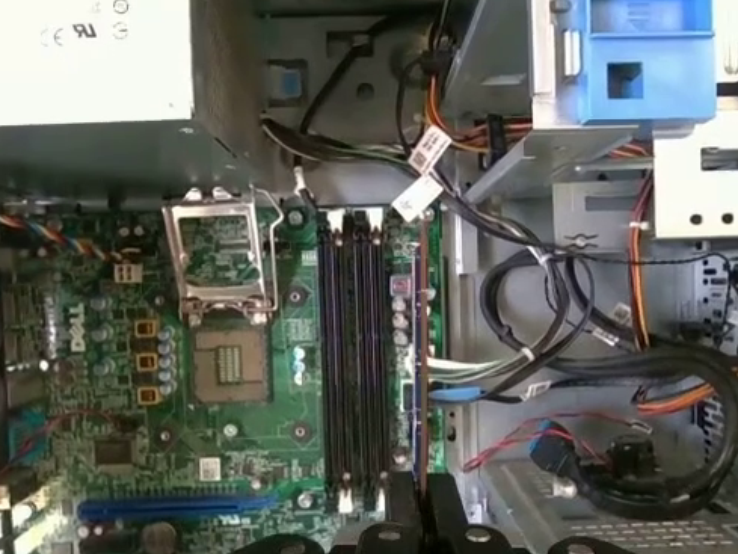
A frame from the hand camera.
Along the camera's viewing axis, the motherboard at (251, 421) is 32.8 cm out.
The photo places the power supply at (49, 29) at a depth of 18.8 cm.
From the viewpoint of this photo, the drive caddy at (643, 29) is 18.1 cm away.
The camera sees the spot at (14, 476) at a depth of 31.4 cm.
